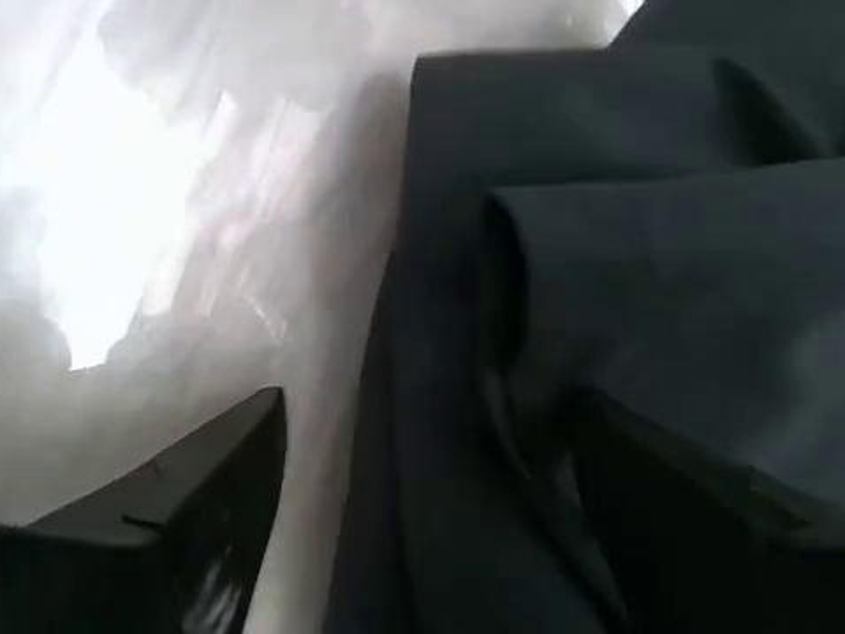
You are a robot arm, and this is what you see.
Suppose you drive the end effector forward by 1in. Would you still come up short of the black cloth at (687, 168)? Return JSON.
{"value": true}

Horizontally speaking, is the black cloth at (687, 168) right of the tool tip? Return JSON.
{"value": true}

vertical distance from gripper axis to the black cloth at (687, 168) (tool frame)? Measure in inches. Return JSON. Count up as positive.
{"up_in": 1.6}

